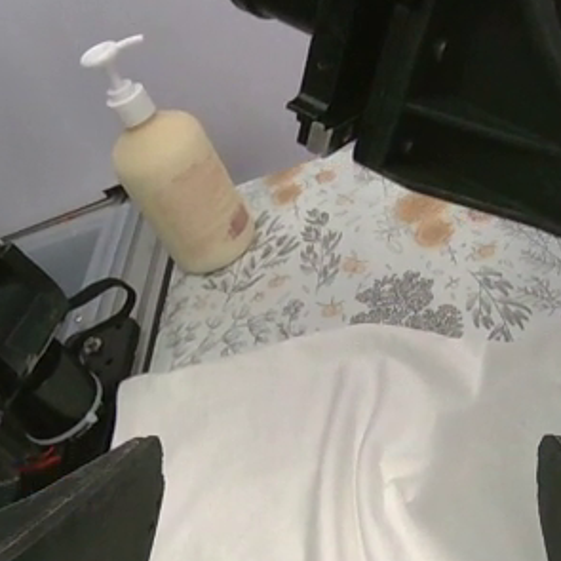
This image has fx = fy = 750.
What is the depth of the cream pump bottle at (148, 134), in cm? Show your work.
Actual span ≈ 19.0 cm
Edge pixels: (96, 47), (227, 265)
Span in pixels = √((227 − 96)² + (265 − 47)²) = 254 px
Distance = focal length × actual span ÷ span in pixels = 750 × 19.0 ÷ 254 = 56.1 cm
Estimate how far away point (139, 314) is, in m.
0.630
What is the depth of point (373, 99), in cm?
20.8
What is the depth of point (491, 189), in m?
0.222
